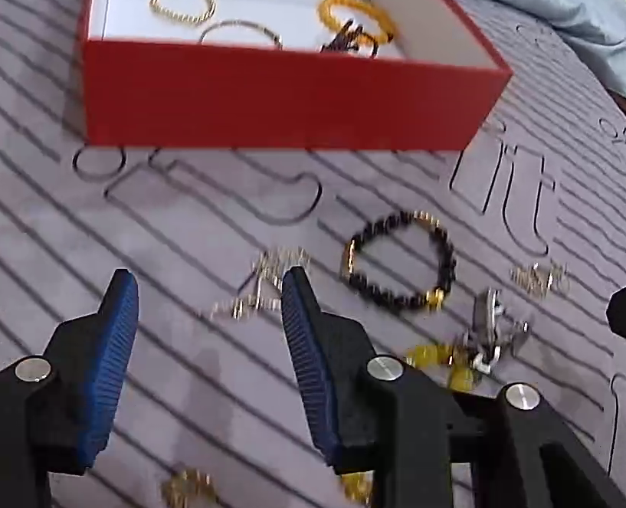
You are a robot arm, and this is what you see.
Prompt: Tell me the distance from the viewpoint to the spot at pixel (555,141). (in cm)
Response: 33.8 cm

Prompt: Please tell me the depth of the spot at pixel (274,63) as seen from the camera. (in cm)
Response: 18.8 cm

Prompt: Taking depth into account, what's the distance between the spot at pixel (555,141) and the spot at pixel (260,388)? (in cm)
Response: 29.9 cm

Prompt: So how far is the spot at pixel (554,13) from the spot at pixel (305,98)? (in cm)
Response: 48.7 cm

